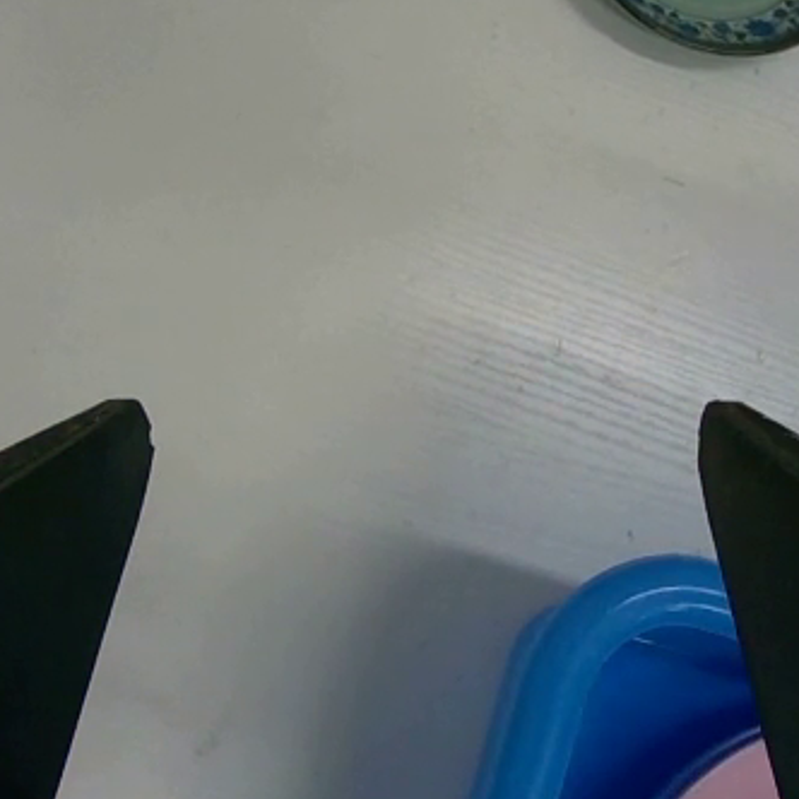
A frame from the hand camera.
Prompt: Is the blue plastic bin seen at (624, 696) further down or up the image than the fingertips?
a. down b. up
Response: a

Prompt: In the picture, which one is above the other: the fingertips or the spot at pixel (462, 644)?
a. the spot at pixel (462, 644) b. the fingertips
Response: b

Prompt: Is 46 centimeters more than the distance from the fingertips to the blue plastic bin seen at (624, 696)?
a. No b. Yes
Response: b

